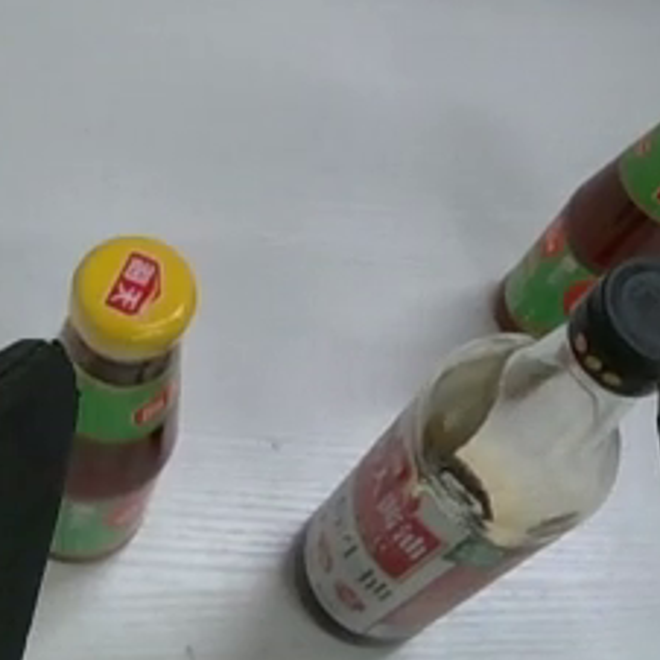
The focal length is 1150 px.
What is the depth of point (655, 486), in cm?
54.7
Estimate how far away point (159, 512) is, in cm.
46.2
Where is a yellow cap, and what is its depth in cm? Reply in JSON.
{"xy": [129, 293], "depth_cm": 30.0}
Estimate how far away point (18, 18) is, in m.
0.56
